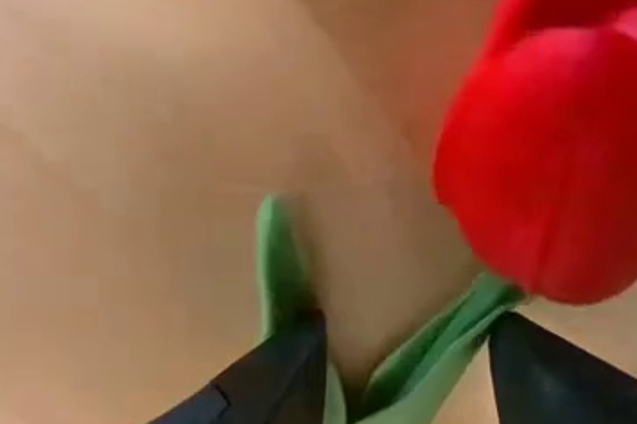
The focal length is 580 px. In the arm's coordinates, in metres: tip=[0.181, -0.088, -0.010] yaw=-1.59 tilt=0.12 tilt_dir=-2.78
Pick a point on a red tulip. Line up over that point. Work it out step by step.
Red tulip: at (594, 105)
Going straight down, the gripper lands at: (409, 301)
Error right in the image ≈ 0.016 m
Error up in the image ≈ 0.048 m
Image right, in the arm's axes = (cos(yaw), sin(yaw)) = (cos(-1.59), sin(-1.59)) = (-0.019, -1.000)
Image up, in the arm's axes = (-sin(yaw), cos(yaw)) = (1.000, -0.019)
Move = error right × image right + error up × image up = 0.016 × (-0.019, -1.000) + 0.048 × (1.000, -0.019) = (0.048, -0.017) m
New position = tip + move = (0.181, -0.088) + (0.048, -0.017) = (0.229, -0.105) m
Distance to move = √(0.048² + (-0.017)²) = 0.051 m
Lined up to begin with (within 0.02 m)? 0.051 ≥ 0.02, so no
